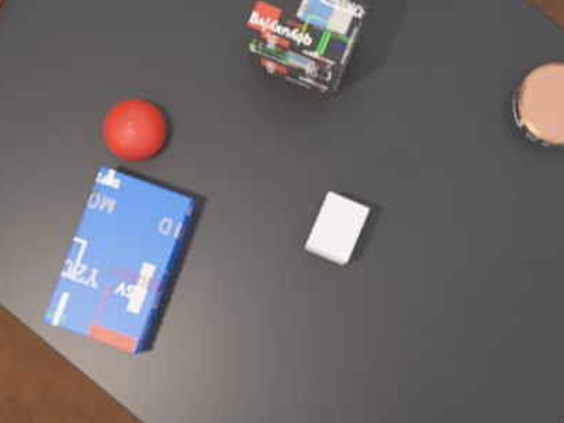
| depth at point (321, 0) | 3.8 feet. |
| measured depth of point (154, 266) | 4.0 feet. |
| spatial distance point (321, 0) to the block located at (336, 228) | 0.8 feet. |
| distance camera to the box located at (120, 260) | 4.0 feet. |
